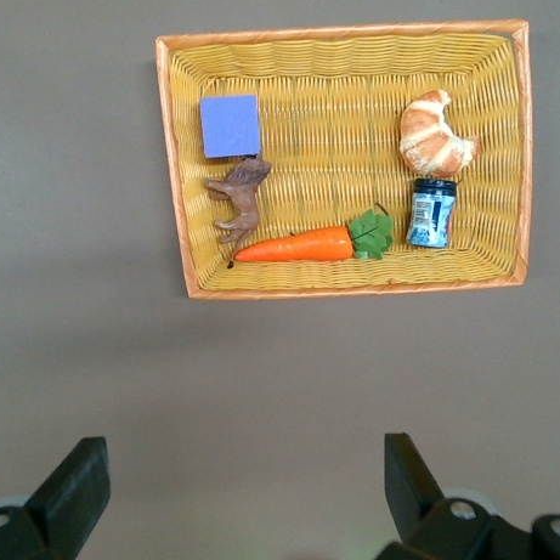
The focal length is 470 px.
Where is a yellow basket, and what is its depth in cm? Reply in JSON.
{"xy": [334, 89], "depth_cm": 55.3}
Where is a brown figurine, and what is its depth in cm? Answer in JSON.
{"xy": [243, 180], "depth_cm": 54.8}
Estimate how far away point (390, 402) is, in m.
0.623
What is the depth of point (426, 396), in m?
0.622
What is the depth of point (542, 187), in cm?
57.7
